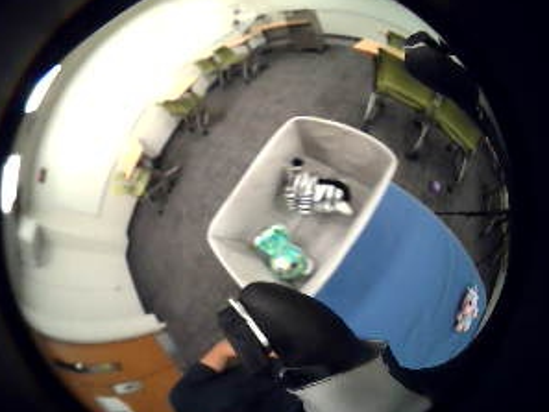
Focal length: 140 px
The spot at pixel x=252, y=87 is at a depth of 1.8m.
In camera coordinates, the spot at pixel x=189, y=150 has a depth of 1.8m.
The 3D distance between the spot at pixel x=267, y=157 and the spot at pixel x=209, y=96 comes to 2.8m.
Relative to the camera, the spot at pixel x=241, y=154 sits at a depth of 1.5m.
